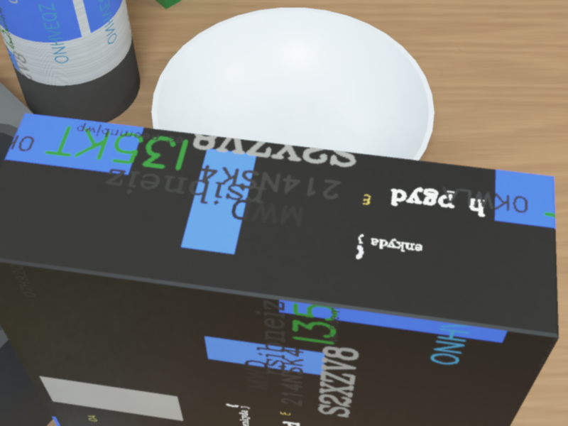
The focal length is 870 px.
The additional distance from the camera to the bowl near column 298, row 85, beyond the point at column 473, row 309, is 32.7 cm.
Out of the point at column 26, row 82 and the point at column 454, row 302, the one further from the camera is the point at column 26, row 82.
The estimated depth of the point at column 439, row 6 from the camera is 62.0 cm.
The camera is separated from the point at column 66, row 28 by 48.6 cm.
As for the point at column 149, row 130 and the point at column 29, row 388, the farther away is the point at column 29, row 388.
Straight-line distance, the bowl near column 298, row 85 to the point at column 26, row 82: 17.1 cm.
